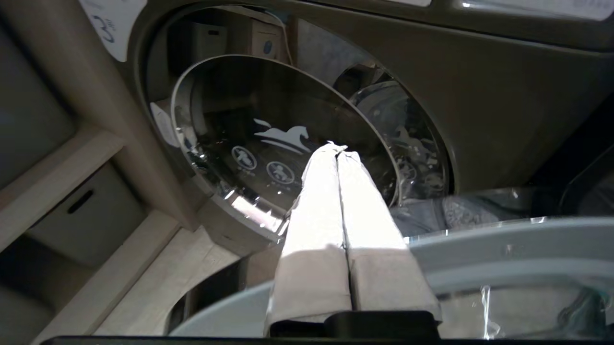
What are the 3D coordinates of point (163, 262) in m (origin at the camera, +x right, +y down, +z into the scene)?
(-0.481, 0.288, 1.045)

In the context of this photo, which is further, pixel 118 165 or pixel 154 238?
pixel 154 238

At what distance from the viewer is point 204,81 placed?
16.90 inches

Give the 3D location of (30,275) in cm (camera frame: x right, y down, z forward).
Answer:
(-89.2, 31.9, 100.3)

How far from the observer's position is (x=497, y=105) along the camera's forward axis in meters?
0.290

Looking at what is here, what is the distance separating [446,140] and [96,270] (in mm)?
1108

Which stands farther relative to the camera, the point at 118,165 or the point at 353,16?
the point at 118,165

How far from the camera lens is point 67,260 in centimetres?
101.7

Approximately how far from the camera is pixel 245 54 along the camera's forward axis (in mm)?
362

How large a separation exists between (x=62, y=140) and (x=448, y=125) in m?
0.875

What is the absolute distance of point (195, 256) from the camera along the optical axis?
1052 mm

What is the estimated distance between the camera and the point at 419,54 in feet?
0.905

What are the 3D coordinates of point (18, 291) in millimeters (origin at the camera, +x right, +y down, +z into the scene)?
(-827, 331, 893)

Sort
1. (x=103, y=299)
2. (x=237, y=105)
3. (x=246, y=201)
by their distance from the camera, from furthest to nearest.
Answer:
(x=103, y=299), (x=246, y=201), (x=237, y=105)

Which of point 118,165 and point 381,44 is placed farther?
point 118,165

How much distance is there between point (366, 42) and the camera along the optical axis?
11.31 inches

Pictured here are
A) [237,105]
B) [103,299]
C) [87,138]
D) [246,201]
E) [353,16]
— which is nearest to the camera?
[353,16]

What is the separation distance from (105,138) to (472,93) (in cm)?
78.2

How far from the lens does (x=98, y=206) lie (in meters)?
0.870

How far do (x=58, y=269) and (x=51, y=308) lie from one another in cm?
12.9

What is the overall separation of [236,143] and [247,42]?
20.6cm

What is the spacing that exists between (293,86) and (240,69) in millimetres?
72

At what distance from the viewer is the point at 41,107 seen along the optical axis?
687 mm
